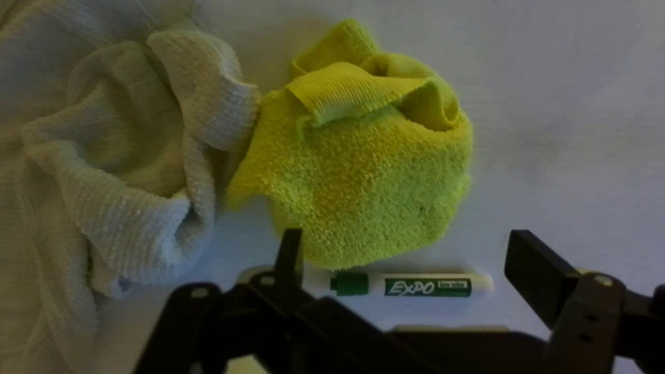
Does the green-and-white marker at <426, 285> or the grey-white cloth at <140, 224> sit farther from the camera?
The green-and-white marker is further away.
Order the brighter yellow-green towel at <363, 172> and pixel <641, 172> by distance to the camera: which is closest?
The brighter yellow-green towel at <363, 172> is closer.
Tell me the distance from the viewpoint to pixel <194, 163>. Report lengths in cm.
That's 22.9cm.
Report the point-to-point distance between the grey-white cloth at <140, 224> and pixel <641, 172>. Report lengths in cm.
About 35.3cm.
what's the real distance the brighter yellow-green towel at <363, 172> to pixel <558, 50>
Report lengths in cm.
About 17.9cm.
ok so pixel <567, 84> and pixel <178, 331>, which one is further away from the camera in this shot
Pixel <567, 84> is further away.
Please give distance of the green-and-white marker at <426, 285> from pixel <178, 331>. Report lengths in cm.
22.4cm or so.
